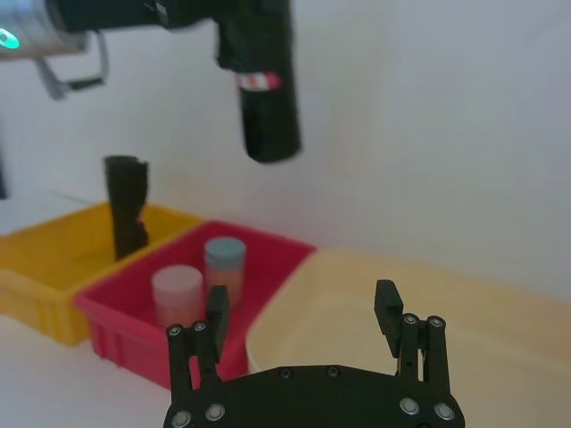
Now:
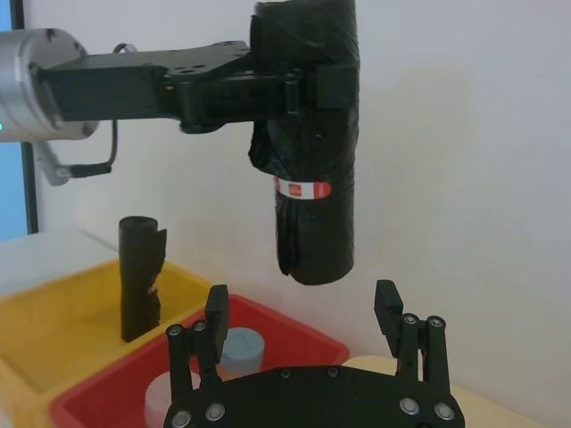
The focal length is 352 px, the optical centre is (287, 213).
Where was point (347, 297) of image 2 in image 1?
[312, 207]
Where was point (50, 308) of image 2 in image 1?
[45, 248]
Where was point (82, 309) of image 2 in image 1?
[75, 249]
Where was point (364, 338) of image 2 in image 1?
[329, 240]
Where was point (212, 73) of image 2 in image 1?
out of view
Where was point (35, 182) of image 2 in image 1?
out of view
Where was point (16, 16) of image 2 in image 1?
out of view
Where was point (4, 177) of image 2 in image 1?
out of view
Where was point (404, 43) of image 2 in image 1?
out of view
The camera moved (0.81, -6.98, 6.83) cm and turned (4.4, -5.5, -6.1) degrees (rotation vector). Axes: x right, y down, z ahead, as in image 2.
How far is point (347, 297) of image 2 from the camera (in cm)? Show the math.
Same point in image 1: (312, 207)
Lens distortion: small
Corrected for the turn = (312, 207) rotated by (-4.4, 5.5, 6.1) degrees = (345, 239)
Disparity in y = 239 - 297 = -58 px
Pixels from centre = 239 - 213 = 26 px
Depth = (focal length * move down - pixels from centre * move ahead) / disparity = (352 * (-6.98) - 26 * 6.83) / (-58) = (-2456.96 - 177.58) / (-58) = -2634.54 / (-58) = 45.4 cm
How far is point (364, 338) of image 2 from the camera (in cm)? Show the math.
Same point in image 1: (329, 240)
Lens distortion: small
Corrected for the turn = (329, 240) rotated by (-4.4, 5.5, 6.1) degrees = (360, 274)
Disparity in y = 274 - 338 = -64 px
Pixels from centre = 274 - 213 = 61 px
Depth = (focal length * move down - pixels from centre * move ahead) / disparity = (352 * (-6.98) - 61 * 6.83) / (-64) = (-2456.96 - 416.63) / (-64) = -2873.59 / (-64) = 44.9 cm
